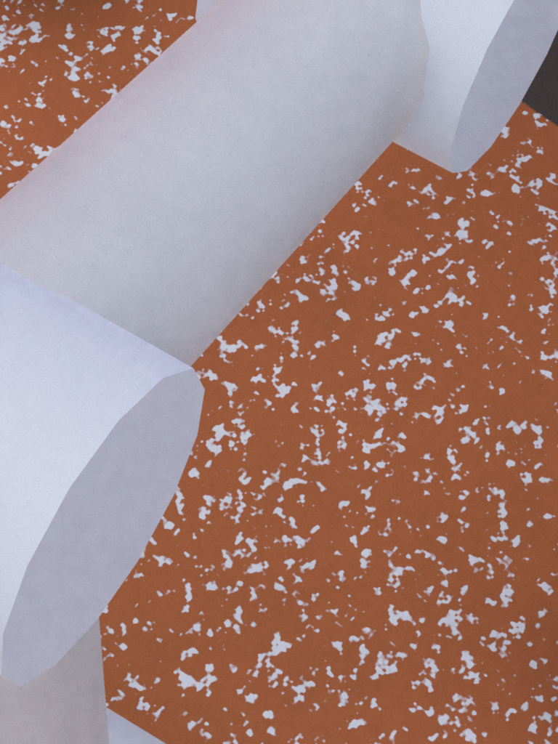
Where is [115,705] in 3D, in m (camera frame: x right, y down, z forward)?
(-0.076, 0.155, 0.989)

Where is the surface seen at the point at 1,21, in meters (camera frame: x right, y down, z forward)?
(-0.152, -0.192, 1.165)

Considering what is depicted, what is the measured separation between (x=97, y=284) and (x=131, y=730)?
30.3 centimetres

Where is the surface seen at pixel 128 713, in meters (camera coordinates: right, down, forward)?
(-0.070, 0.158, 0.987)

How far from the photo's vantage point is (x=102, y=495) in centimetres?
56.2

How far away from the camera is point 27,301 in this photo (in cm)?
56.8

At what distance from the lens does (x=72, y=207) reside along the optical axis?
24.09 inches

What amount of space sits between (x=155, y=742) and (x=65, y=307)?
1.040 feet

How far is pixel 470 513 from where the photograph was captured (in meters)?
1.035

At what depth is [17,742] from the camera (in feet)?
2.317

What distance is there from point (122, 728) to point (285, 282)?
31.6 cm

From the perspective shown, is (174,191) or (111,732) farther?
(111,732)

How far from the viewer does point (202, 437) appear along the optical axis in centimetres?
105.2

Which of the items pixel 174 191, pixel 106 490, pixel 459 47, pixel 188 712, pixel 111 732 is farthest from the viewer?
pixel 188 712

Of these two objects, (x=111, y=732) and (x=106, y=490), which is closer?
(x=106, y=490)

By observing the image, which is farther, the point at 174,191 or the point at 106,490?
the point at 174,191

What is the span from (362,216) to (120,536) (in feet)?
1.757

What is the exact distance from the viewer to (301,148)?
0.670m

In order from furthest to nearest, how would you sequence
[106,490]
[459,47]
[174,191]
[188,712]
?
1. [188,712]
2. [459,47]
3. [174,191]
4. [106,490]

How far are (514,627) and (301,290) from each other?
0.683 feet

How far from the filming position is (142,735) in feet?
2.787

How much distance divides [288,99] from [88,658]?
0.638 feet

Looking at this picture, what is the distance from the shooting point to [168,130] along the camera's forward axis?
0.643m
